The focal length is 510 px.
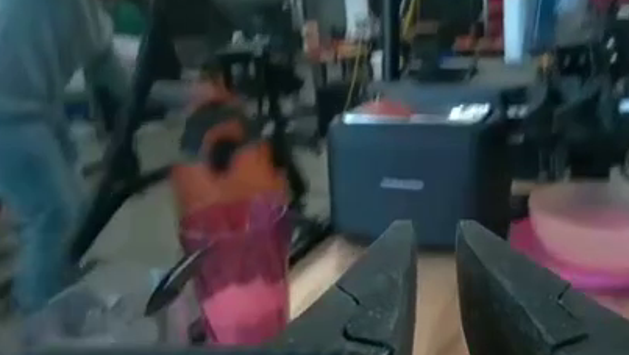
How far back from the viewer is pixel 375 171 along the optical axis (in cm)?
66.6

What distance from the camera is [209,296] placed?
418 mm

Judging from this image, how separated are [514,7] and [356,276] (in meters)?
1.56

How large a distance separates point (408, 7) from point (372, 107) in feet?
2.08

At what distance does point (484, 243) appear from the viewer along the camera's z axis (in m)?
0.09

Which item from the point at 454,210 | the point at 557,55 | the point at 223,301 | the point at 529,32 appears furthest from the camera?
the point at 529,32

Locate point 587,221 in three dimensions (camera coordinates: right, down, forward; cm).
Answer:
(33.7, 5.5, 58.5)

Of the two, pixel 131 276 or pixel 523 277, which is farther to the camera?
pixel 131 276

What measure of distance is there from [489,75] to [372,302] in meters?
1.27

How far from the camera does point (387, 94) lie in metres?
1.23

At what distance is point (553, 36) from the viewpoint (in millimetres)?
1020

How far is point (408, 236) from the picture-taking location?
0.10 metres

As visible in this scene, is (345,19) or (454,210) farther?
(345,19)

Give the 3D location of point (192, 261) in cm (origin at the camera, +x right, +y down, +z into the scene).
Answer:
(-7.4, 5.2, 33.0)

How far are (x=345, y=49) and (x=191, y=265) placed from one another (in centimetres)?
464.7

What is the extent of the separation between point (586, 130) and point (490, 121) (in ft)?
0.40

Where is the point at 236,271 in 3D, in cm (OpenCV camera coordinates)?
(-5.8, 7.2, 40.9)

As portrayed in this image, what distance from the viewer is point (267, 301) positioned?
43.2 centimetres

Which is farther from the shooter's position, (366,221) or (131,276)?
(366,221)

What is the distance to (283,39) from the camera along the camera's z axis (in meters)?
4.74

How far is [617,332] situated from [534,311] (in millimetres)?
10

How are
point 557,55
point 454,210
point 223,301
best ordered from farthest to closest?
point 454,210, point 557,55, point 223,301

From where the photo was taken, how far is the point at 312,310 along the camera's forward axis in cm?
6.9
